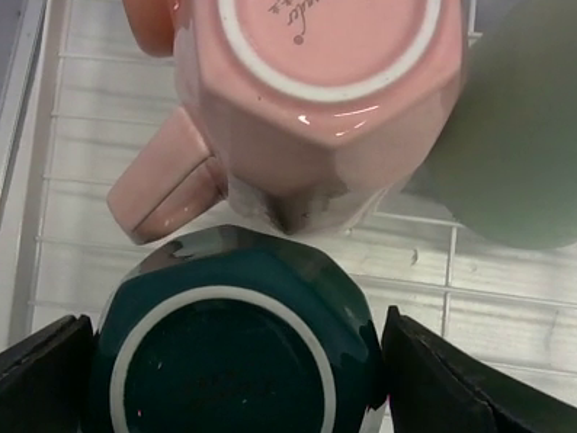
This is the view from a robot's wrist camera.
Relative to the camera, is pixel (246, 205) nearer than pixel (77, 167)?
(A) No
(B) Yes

B

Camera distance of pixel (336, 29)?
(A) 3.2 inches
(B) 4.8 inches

B

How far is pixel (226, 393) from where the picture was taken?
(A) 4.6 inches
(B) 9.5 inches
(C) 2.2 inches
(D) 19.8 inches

A

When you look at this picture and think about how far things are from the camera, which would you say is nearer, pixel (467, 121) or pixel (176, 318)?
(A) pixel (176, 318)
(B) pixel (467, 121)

A

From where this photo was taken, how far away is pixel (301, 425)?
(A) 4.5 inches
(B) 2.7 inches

A

